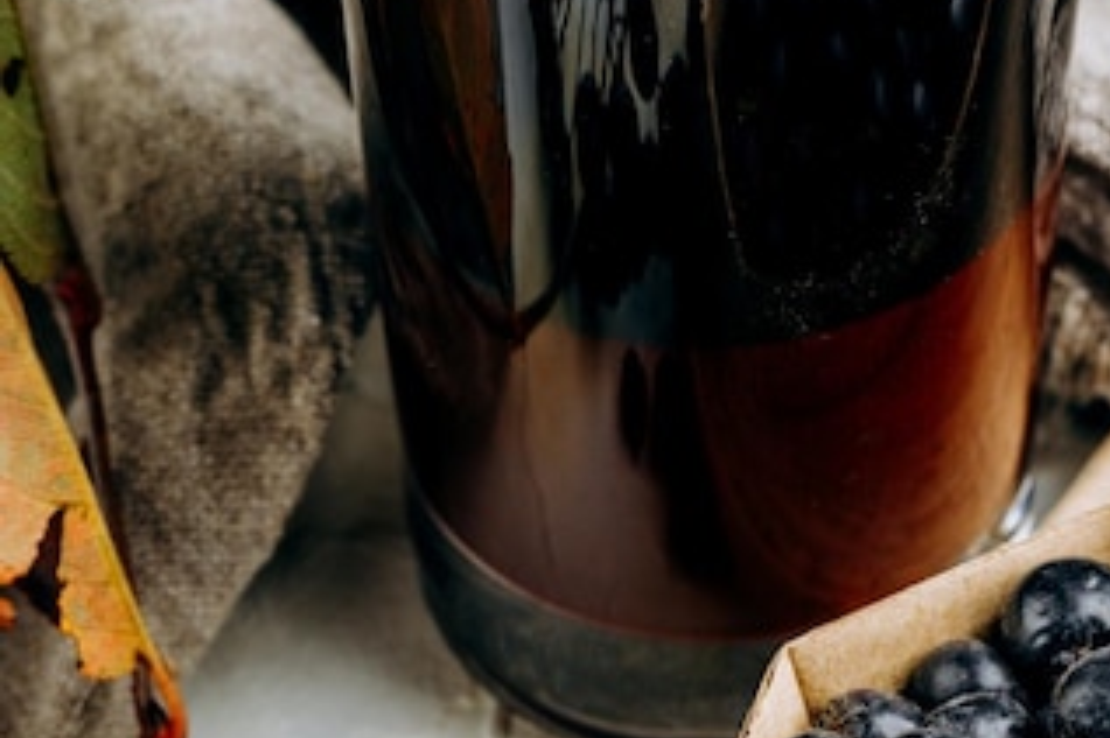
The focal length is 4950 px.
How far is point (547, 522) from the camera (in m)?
0.417
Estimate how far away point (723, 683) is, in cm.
42.7
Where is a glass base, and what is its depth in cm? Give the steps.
Position in the image: (604, 662)
Endpoints: (442, 634), (1017, 536)
Size in pixels = sqrt((1017 - 442)^2 + (634 - 536)^2) = 583 px
True size: about 5.1 cm
Depth = focal length * true size / size in pixels = 4950 * 5.1 / 583 = 43.3 cm
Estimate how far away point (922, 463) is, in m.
0.416
